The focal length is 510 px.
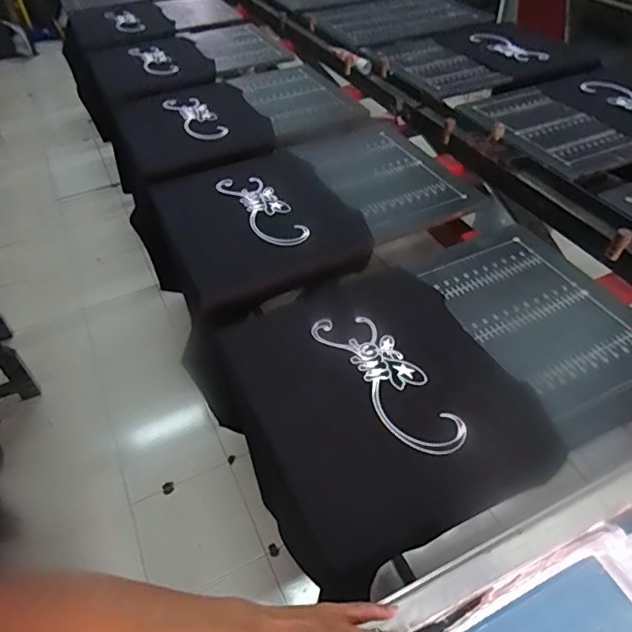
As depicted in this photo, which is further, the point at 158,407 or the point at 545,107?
the point at 158,407

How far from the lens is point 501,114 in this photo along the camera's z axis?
1.216 metres

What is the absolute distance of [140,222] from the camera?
3.854 feet

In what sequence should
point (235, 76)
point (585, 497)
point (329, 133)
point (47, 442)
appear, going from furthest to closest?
point (47, 442) > point (235, 76) > point (329, 133) > point (585, 497)

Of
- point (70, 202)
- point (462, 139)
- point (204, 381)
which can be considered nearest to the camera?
point (204, 381)

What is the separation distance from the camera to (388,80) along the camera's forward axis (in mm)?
1395

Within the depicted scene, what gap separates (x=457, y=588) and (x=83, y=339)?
1699 mm

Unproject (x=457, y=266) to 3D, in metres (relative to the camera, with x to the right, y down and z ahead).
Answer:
(0.244, -0.085, 0.877)

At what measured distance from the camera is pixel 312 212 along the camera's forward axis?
0.983 m

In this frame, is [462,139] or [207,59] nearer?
[462,139]

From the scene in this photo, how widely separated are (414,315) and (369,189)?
34.3cm

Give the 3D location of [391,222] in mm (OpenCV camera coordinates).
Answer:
(140, -173, 944)

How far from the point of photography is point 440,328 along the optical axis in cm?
75.9

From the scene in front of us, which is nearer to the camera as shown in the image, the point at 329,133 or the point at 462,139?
the point at 462,139

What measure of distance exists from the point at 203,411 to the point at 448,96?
1.171m

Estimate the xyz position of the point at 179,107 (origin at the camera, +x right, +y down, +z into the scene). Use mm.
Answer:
(-354, -541, 1323)

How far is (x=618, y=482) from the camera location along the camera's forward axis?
579 mm

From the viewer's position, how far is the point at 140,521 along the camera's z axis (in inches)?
54.24

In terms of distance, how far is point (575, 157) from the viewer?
1.094m

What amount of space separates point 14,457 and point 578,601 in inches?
64.99

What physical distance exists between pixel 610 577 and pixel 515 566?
10.0 cm

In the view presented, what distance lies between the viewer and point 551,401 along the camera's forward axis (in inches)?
26.22

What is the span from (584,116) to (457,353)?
33.57 inches
